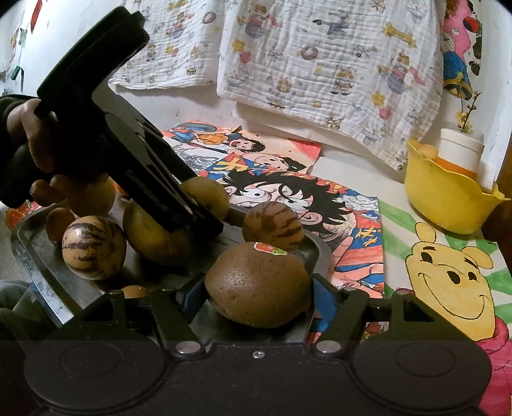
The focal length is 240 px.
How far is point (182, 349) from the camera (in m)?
0.05
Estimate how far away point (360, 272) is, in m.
0.18
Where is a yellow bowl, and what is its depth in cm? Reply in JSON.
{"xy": [445, 198], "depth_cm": 26.6}
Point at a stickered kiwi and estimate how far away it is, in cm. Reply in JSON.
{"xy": [256, 285], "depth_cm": 10.9}
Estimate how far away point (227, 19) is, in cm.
37.4
